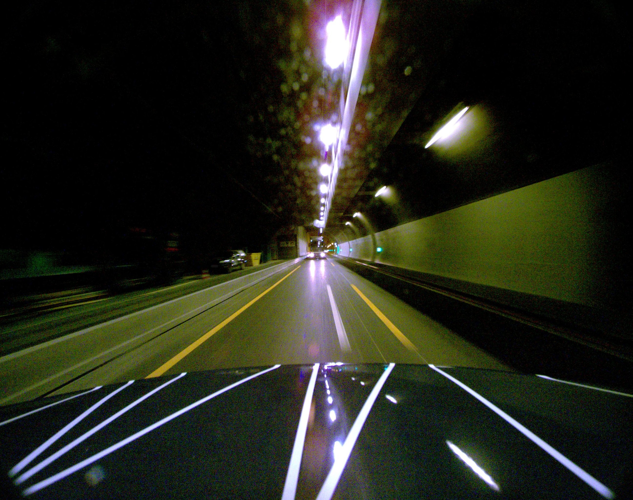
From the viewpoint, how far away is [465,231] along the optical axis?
9.07m

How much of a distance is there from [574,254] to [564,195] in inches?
55.6

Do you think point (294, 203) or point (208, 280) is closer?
point (208, 280)

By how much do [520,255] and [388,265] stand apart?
11989 mm

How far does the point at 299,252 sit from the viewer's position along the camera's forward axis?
147ft

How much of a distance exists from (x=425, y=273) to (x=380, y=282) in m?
3.28

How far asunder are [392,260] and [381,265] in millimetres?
1492

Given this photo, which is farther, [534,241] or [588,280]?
[534,241]

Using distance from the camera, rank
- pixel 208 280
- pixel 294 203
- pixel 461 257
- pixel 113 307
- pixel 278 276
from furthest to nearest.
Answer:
pixel 294 203 > pixel 278 276 > pixel 208 280 > pixel 461 257 > pixel 113 307

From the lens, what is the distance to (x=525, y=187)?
605cm

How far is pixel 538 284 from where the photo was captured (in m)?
5.93

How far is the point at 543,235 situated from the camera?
589cm

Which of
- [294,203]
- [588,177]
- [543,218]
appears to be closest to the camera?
[588,177]

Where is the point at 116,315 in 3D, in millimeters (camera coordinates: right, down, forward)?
(-5773, 1799, 6376)

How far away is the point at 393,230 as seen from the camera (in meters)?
17.3

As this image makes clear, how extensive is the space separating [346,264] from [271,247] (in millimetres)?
16402

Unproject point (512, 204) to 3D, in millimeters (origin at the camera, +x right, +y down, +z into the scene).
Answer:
(5802, -1439, 6625)

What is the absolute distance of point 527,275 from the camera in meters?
6.30

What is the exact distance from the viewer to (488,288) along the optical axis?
7546mm

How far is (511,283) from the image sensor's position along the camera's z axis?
22.1 ft

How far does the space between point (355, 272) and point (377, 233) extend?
756 cm

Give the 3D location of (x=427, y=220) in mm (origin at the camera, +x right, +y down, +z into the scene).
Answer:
(5796, -1691, 11805)

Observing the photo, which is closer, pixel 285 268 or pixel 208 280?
pixel 208 280
